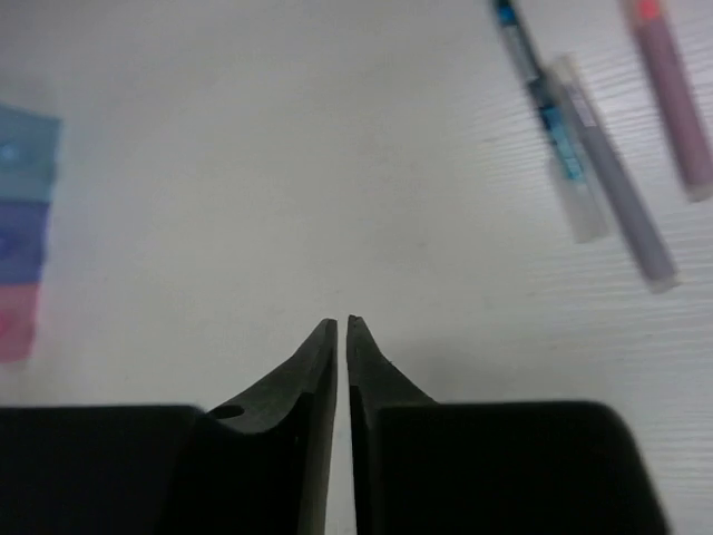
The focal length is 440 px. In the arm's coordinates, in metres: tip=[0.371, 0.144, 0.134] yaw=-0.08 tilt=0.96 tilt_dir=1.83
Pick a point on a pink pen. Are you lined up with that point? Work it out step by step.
Pink pen: pixel (664, 66)
Where the gripper would land if it went straight down: (431, 305)
Offset right in the image ≈ 0.109 m
Offset up in the image ≈ 0.106 m
Image right, in the arm's axes = (cos(yaw), sin(yaw)) = (cos(-0.08), sin(-0.08)) = (0.997, -0.080)
Image up, in the arm's axes = (-sin(yaw), cos(yaw)) = (0.080, 0.997)
Move = offset right × image right + offset up × image up = 0.109 × (0.997, -0.080) + 0.106 × (0.080, 0.997) = (0.117, 0.097) m
Target = tip + move = (0.371, 0.144) + (0.117, 0.097) = (0.488, 0.241) m
Length of the move = √(0.117² + 0.097²) = 0.152 m
Lined up (within 0.02 m)? 0.152 ≥ 0.02, so no
